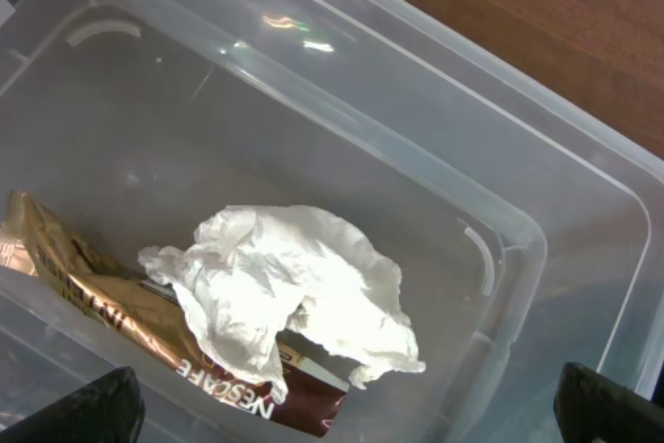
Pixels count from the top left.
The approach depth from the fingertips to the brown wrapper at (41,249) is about 94 mm.
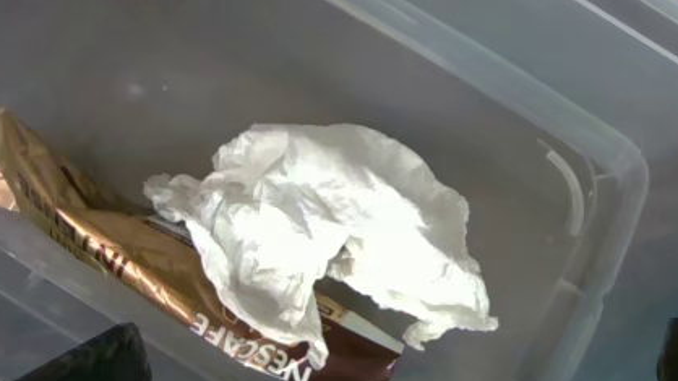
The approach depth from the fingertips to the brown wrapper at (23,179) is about 94 mm.
